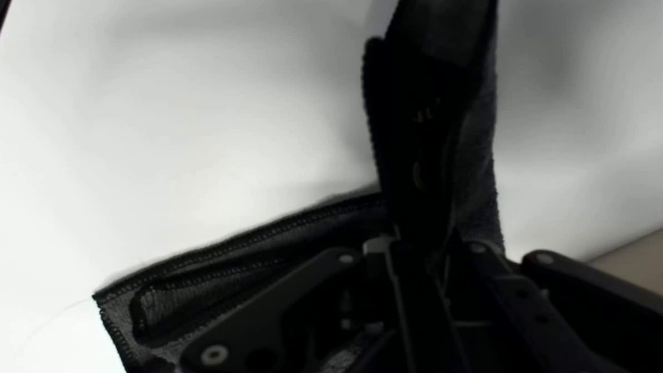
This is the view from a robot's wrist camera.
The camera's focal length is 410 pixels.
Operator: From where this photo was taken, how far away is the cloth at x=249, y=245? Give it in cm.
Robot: About 19.6 cm.
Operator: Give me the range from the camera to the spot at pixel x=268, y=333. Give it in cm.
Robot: Roughly 9.1 cm.
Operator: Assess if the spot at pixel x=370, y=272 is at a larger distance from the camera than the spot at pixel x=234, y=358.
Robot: Yes.
